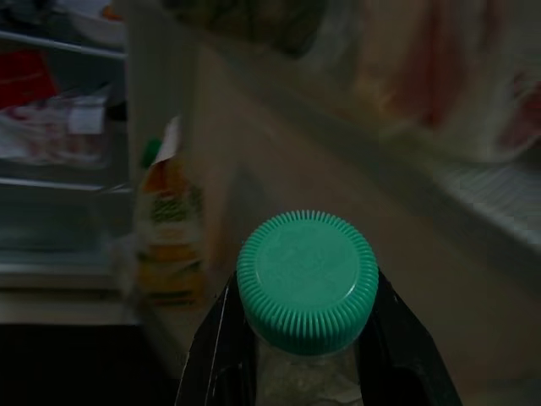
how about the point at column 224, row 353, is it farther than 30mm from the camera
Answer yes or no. Yes.
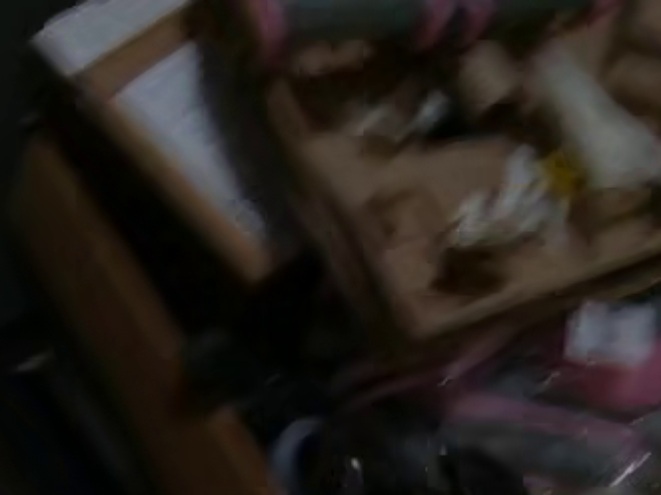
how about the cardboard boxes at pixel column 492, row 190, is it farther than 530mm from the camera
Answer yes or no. No.
